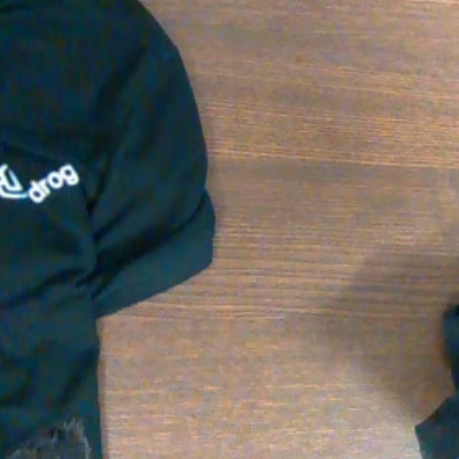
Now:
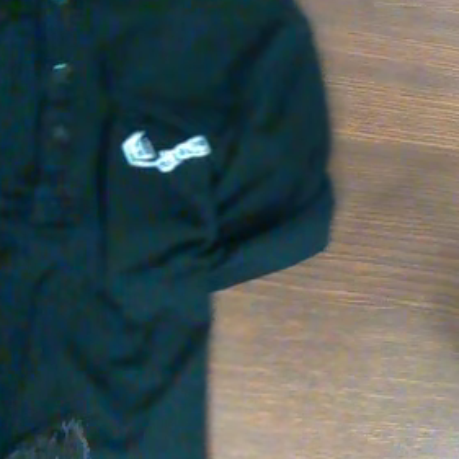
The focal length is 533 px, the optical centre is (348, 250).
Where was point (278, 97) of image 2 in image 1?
[148, 121]
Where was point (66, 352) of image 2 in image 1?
out of view
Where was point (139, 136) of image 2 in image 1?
[5, 168]
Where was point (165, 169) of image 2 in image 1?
[37, 199]
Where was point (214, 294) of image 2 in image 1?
[101, 320]
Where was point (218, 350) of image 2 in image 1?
[108, 377]
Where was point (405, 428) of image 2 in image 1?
[304, 432]
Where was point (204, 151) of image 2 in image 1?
[75, 179]
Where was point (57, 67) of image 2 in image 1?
out of view
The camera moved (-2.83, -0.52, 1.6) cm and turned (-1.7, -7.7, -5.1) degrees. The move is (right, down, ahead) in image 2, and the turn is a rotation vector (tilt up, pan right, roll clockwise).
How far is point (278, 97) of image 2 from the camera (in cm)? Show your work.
Same point in image 1: (148, 121)
Lens distortion: small
Without the rotation = (148, 121) rotated by (1.7, 7.7, 5.1) degrees = (237, 96)
Shift in x = 237 - 278 = -41 px
Pixels from centre = 237 - 348 = -111 px
Depth = (focal length * move right - pixels from centre * move ahead) / shift = (533 * (-2.83) - (-111) * 1.6) / (-41) = (-1508.39 - (-177.6)) / (-41) = -1330.79 / (-41) = 32.5 cm
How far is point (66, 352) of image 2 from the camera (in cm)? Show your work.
Same point in image 1: out of view, so can't triangulate
Estimated depth: about 31.6 cm
